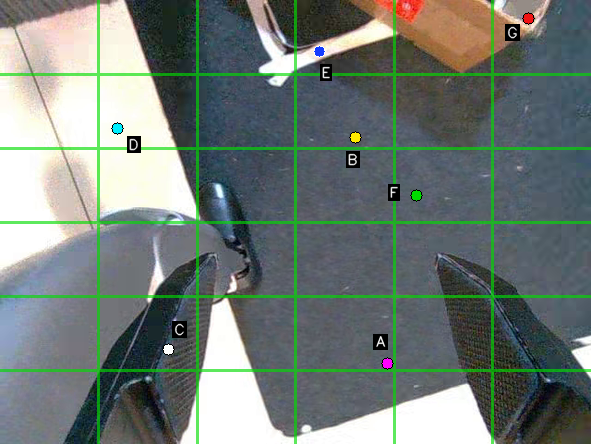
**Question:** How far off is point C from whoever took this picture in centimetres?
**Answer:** 7.5cm

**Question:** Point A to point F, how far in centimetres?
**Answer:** 29.8cm

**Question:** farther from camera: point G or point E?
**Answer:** point E

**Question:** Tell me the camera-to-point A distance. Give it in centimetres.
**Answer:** 64.7cm

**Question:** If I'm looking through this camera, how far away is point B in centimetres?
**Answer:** 59.6cm

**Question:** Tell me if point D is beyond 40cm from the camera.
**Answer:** yes

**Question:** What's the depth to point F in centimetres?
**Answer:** 61.8cm

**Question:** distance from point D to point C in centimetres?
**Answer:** 61.3cm

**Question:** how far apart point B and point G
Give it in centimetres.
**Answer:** 26.7cm

